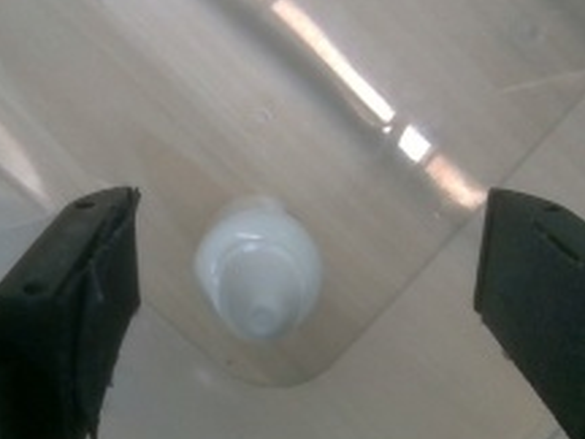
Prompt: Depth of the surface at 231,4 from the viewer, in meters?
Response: 0.179

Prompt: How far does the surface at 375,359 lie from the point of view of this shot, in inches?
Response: 7.9

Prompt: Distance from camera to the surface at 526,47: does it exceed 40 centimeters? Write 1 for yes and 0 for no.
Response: 0

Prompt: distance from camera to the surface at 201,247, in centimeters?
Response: 18.3

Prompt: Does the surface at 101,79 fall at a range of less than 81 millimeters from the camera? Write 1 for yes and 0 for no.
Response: 0

